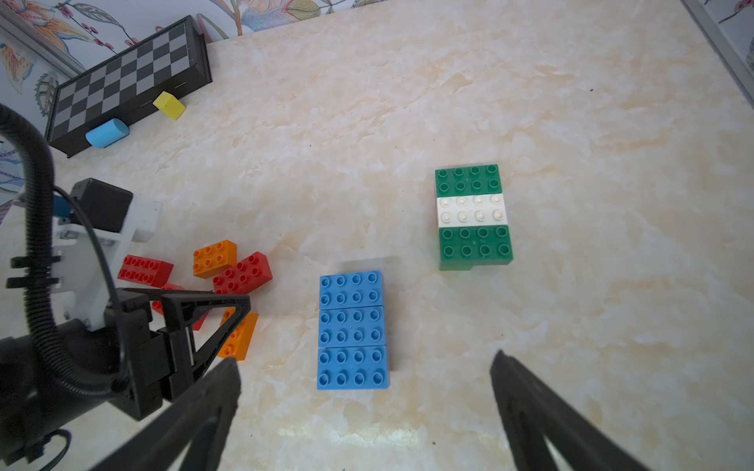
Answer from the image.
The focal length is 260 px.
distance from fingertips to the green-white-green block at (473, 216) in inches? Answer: about 8.2 inches
